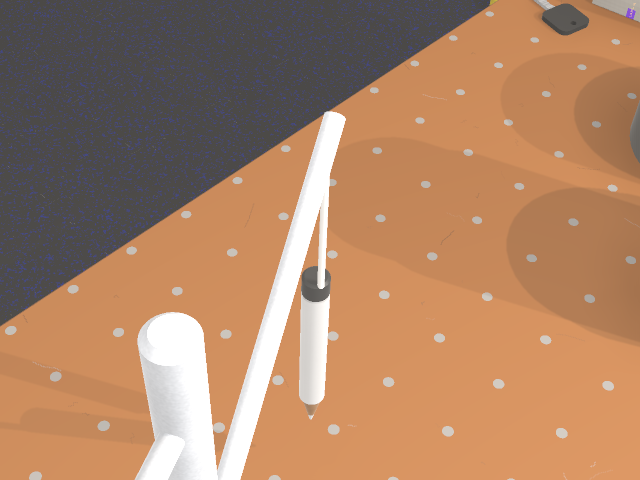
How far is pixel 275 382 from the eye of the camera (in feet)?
1.562

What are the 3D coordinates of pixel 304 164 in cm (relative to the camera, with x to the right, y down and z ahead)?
(-0.8, -4.1, 56.9)

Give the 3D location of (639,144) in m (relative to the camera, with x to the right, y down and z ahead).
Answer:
(0.176, -0.053, 0.573)

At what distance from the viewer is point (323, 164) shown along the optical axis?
30.3 centimetres

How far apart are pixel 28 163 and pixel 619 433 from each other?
4.088 ft

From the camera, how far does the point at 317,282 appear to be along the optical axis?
0.357 metres

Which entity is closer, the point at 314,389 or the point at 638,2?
the point at 314,389

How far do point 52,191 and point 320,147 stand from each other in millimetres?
1275

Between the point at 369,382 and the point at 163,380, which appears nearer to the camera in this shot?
the point at 163,380

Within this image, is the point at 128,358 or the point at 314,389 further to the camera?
the point at 128,358

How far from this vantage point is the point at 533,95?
2.008 feet

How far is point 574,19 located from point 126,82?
3.720 ft

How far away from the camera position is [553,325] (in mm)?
502

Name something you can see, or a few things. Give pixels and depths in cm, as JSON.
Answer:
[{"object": "key", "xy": [563, 17], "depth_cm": 65.7}]

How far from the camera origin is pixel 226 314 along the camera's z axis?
50.1 centimetres

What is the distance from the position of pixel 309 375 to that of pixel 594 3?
385 millimetres

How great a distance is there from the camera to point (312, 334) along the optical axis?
37.9cm

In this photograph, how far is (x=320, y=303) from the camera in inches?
14.37
